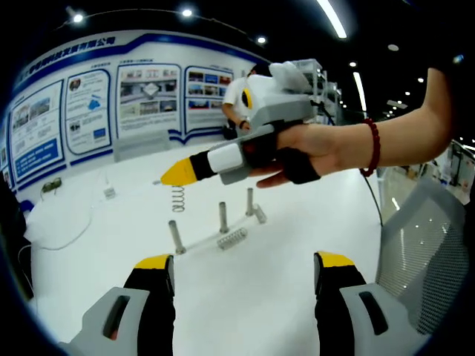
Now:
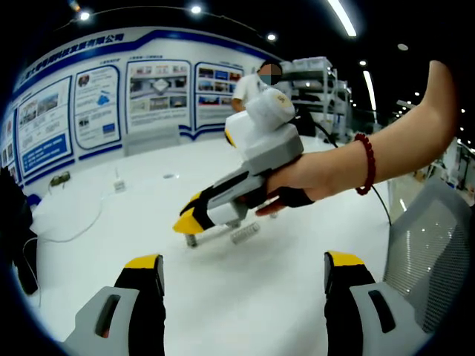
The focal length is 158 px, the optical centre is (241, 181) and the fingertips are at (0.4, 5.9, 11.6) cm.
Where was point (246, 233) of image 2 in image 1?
[233, 239]
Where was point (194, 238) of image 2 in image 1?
[182, 244]
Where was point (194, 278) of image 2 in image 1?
[184, 284]
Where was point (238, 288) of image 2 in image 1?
[229, 292]
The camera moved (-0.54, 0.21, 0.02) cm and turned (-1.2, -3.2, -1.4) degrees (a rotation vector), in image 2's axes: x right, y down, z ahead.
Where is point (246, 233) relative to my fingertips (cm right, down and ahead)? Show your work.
Same point in image 1: (233, 239)
Lens distortion: small
Without the rotation = (233, 239) rotated by (1.2, 3.2, 1.4) degrees = (240, 235)
Shift in x = 240 - 246 = -6 px, too small to triangulate
Depth by eye ≈ 24.9 cm
Right of the camera ≈ 0.8 cm
Down from the camera ≈ 8.5 cm
From the fingertips = (right, down, depth) - fingertips = (0.8, 8.5, 24.9) - (0.4, 5.9, 11.6) = (0.4, 2.6, 13.3) cm
If I closed now, would that point be between the fingertips? no
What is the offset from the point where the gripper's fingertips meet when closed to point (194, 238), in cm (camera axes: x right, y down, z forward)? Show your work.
Same point in image 1: (182, 244)
Lens distortion: too large to triangulate
Depth by eye ≈ 22.1 cm
Right of the camera ≈ -7.1 cm
Down from the camera ≈ 8.6 cm
From the fingertips = (right, down, depth) - fingertips = (-7.1, 8.6, 22.1) - (0.4, 5.9, 11.6) = (-7.5, 2.7, 10.5) cm
If I closed now, would that point be between the fingertips? no
